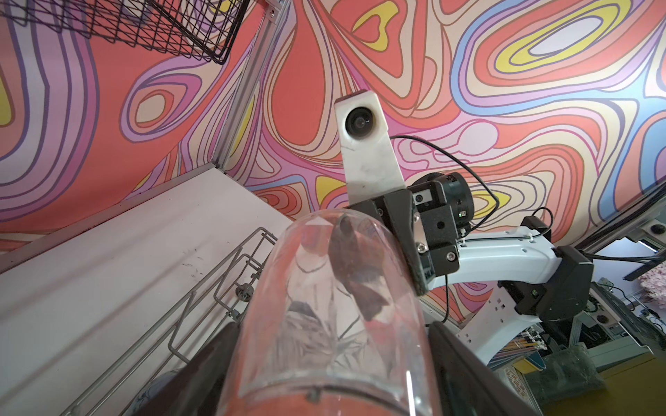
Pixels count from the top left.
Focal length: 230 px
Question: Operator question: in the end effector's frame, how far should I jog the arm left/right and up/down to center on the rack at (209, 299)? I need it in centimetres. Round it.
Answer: left 23, then down 25

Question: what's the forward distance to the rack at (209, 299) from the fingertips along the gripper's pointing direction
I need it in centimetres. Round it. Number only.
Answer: 25

